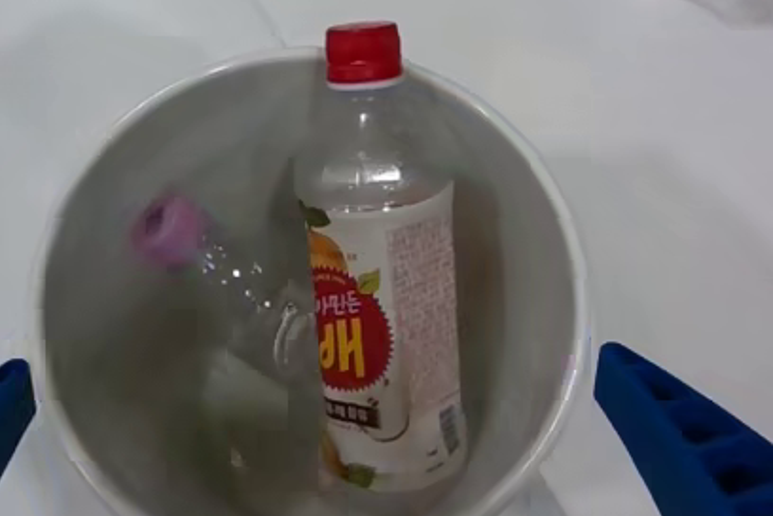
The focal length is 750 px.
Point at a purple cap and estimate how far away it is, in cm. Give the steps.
Pixel: (171, 230)
Edge pixels: (156, 260), (187, 197)
Apparent size = √((187 − 156)² + (260 − 197)²) = 70 px
True size ≈ 3.1 cm
Distance from the camera = focal length × true size ÷ apparent size = 750 × 3.1 ÷ 70 = 33.2 cm
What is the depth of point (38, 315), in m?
0.271
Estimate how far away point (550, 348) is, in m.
0.280
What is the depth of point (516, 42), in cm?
61.9
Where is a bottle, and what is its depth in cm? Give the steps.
Pixel: (376, 215)
Edge pixels: (314, 277), (453, 263)
Apparent size = √((453 − 314)² + (277 − 263)²) = 140 px
True size ≈ 5.9 cm
Distance from the camera = focal length × true size ÷ apparent size = 750 × 5.9 ÷ 140 = 31.6 cm
